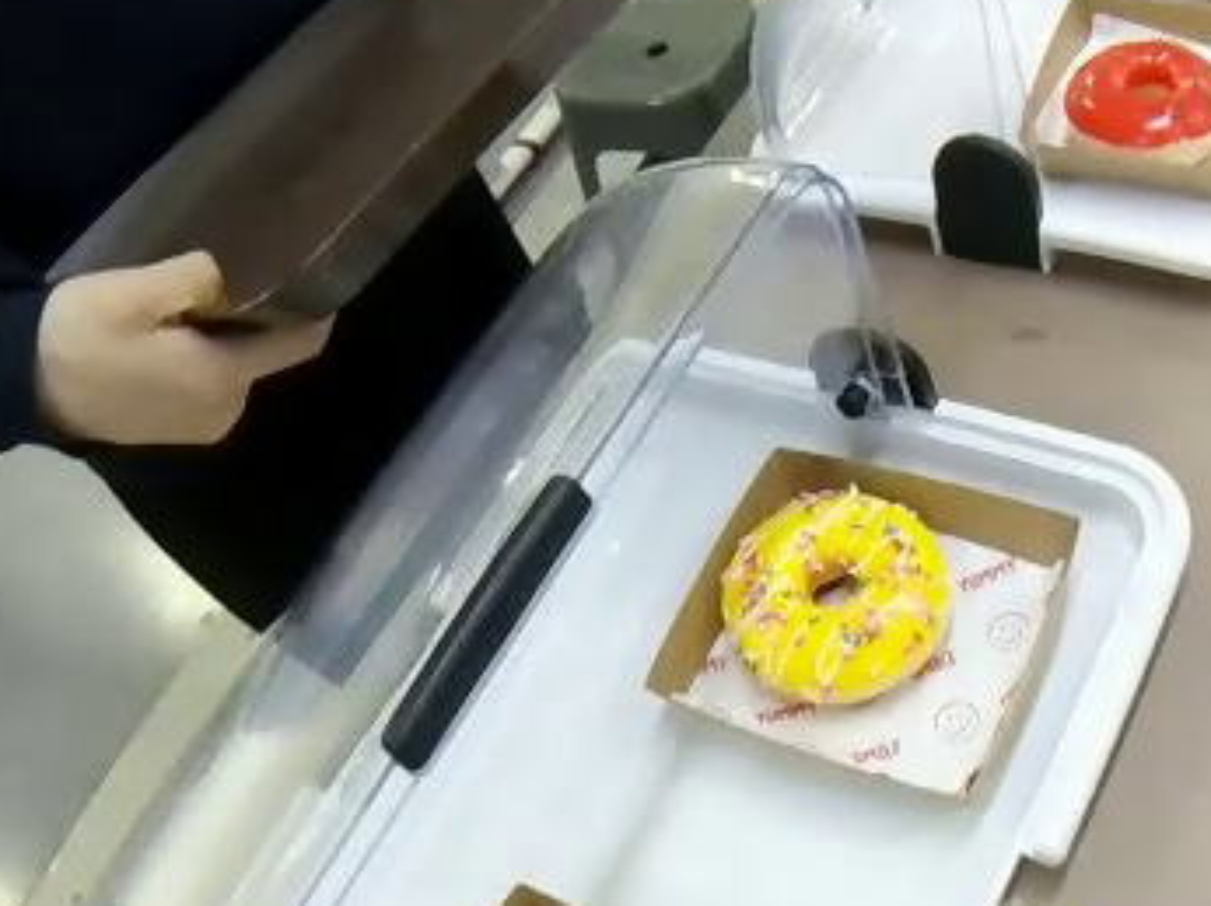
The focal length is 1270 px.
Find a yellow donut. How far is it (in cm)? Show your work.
Location: (834, 589)
Endpoints: (751, 664), (930, 529)
Size in the image = sqrt((930 - 751)^2 + (664 - 529)^2) = 224 px
Actual size ≈ 9.2 cm
Distance = focal length * actual size / size in the image = 1270 * 9.2 / 224 = 52.2 cm
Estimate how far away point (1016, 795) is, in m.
0.46
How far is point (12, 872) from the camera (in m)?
1.79
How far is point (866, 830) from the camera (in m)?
0.47
